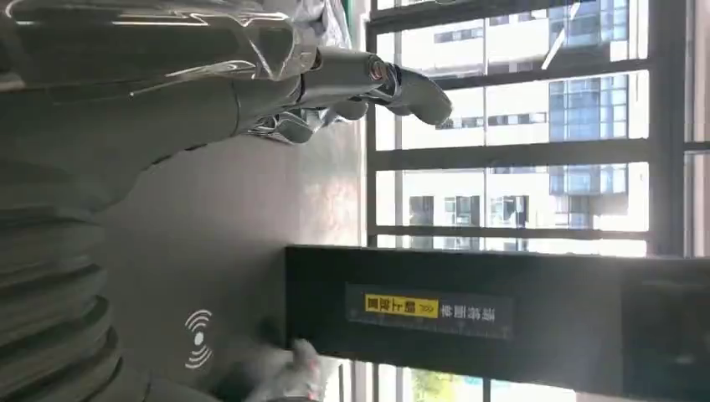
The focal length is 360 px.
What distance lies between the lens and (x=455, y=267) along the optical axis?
16.76 inches

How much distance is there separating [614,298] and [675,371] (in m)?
0.082

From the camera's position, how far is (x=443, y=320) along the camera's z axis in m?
0.425

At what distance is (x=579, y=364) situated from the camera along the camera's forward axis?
14.69 inches

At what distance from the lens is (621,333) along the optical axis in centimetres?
36.3

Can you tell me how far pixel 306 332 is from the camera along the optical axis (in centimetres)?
49.7

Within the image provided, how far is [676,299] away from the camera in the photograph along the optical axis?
351 millimetres

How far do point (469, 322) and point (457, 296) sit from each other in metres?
0.031

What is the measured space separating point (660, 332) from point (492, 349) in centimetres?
16.1

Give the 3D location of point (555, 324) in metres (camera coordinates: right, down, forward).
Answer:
(0.210, 0.131, 0.384)

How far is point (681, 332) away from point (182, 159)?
0.519 metres

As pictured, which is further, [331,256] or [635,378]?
[331,256]

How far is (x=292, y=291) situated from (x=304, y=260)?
0.156ft

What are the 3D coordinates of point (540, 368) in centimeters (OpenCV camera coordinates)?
(19.4, 17.9, 38.5)

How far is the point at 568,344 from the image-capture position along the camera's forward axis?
37.8 centimetres

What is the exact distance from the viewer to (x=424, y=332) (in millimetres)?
433

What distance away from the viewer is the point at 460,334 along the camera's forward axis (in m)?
0.417

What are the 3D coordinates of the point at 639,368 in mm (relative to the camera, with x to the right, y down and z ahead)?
(279, 167, 355)

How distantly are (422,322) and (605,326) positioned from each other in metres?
0.192
